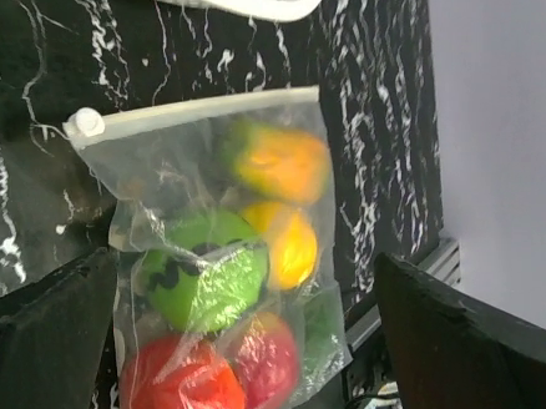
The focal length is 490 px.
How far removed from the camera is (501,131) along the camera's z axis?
0.761m

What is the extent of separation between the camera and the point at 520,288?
821 mm

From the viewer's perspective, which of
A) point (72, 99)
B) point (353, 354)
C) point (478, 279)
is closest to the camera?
point (72, 99)

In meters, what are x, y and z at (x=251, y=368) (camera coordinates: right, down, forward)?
(-0.015, 0.111, 0.329)

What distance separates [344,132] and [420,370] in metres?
0.446

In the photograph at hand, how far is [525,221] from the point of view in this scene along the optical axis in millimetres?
782

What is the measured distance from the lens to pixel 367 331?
1.945ft

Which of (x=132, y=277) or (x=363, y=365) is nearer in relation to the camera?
(x=132, y=277)

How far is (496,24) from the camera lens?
0.721m

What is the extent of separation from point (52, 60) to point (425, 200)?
58.9 centimetres

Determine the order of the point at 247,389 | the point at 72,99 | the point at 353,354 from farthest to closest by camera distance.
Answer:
the point at 353,354 → the point at 247,389 → the point at 72,99

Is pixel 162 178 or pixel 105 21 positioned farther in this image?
pixel 105 21

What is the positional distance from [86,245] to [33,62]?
0.112 m

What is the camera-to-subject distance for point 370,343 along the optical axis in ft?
1.949

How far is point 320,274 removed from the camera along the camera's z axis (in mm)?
419

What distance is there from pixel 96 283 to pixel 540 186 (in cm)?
77.5

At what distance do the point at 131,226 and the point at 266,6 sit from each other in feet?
0.500

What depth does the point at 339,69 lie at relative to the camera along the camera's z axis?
0.529 meters

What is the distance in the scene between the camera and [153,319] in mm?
293

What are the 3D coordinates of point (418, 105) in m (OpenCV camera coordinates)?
(0.208, -0.142, 0.703)

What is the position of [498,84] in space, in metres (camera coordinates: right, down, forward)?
(0.341, -0.183, 0.744)

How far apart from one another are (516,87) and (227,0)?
0.610 metres

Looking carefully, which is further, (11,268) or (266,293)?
(266,293)
